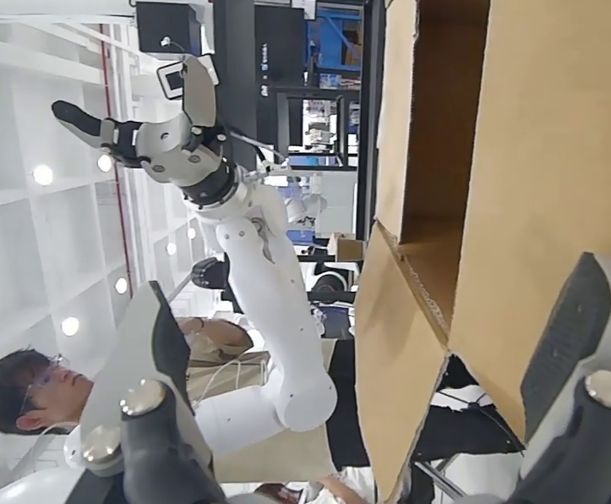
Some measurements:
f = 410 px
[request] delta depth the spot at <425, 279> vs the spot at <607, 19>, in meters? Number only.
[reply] 0.208
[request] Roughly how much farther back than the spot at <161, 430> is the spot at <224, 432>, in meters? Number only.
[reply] 0.563
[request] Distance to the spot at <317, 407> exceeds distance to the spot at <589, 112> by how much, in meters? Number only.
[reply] 0.521
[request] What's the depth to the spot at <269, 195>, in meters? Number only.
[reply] 0.536
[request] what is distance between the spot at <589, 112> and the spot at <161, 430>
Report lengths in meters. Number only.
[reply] 0.140
